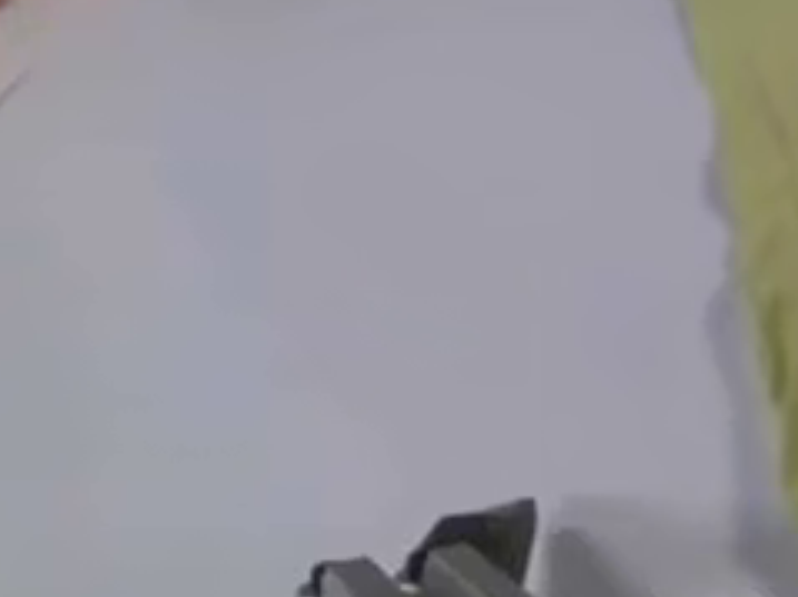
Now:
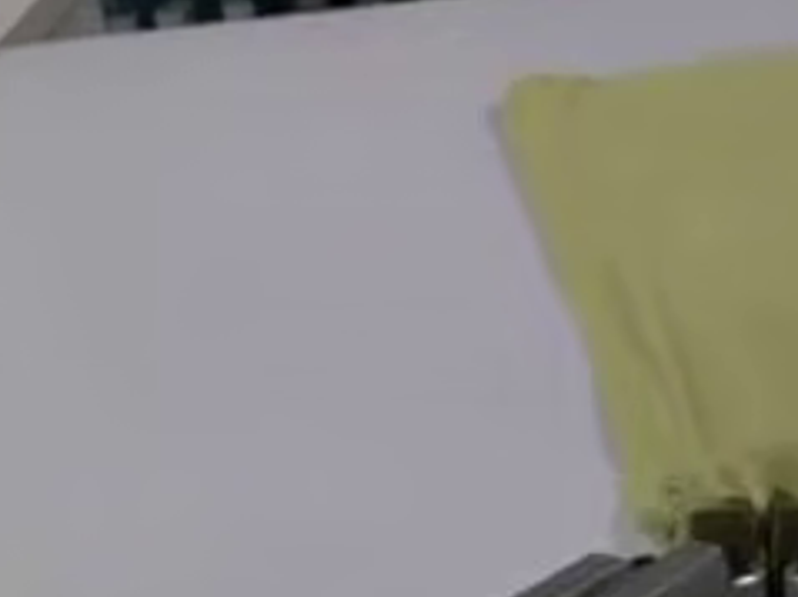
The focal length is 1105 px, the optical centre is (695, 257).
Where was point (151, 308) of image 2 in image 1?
[314, 218]
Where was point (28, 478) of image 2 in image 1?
[172, 409]
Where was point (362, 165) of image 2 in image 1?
[548, 66]
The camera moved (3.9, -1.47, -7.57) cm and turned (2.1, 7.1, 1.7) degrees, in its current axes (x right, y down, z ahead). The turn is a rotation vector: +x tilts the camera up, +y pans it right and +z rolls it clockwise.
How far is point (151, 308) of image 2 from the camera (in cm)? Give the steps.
In image 1: (314, 218)
Lens distortion: small
With the camera's turn undone = (314, 218) rotated by (-2.1, -7.1, -1.7) degrees = (153, 272)
Shift in y = 272 − 308 = -36 px
Pixels from centre = 272 − 257 = 15 px
Depth = (focal length × move down − pixels from centre × move ahead) ÷ shift = (1105 × (-1.47) − 15 × (-7.57)) ÷ (-36) = (-1624.35 − (-113.55)) ÷ (-36) = -1510.8 ÷ (-36) = 42.0 cm
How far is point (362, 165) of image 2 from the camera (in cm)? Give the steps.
In image 1: (548, 66)
Lens distortion: small
With the camera's turn undone = (548, 66) rotated by (-2.1, -7.1, -1.7) degrees = (402, 110)
Shift in y = 110 − 165 = -55 px
Pixels from centre = 110 − 257 = -147 px
Depth = (focal length × move down − pixels from centre × move ahead) ÷ shift = (1105 × (-1.47) − (-147) × (-7.57)) ÷ (-55) = (-1624.35 − 1112.79) ÷ (-55) = -2737.14 ÷ (-55) = 49.8 cm
